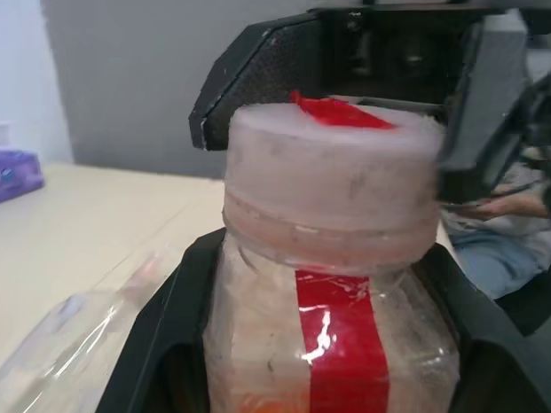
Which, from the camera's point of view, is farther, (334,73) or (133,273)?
(133,273)

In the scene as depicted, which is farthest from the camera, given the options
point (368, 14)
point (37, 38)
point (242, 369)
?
point (37, 38)

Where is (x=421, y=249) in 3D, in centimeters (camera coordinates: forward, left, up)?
(6.2, -2.6, -0.8)

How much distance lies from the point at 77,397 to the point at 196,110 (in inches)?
10.45

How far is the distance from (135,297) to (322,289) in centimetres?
32.4

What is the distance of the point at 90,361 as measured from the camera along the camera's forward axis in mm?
273

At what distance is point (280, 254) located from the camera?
0.062m

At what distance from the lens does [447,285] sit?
0.219 ft

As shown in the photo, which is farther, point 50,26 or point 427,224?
point 50,26

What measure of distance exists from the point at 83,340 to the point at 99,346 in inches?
0.68

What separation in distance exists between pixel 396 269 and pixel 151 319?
4.6 cm

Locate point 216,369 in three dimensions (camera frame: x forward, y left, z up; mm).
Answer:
(60, 10, -28)

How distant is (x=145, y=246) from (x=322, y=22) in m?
0.387

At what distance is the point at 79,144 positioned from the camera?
0.827m

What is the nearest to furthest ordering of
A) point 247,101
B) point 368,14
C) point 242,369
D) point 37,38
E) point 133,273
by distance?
point 242,369 < point 247,101 < point 368,14 < point 133,273 < point 37,38

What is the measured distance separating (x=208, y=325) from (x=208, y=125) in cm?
3.8

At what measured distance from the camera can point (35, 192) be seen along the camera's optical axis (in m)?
0.599

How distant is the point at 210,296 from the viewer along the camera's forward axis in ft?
0.220

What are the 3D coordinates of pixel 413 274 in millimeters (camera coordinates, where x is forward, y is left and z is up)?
(71, -28, -14)

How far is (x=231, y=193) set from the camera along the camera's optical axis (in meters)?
0.064

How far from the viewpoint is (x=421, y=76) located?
11.3cm

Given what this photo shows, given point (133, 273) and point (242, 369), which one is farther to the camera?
point (133, 273)

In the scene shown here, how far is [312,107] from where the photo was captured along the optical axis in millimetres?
68
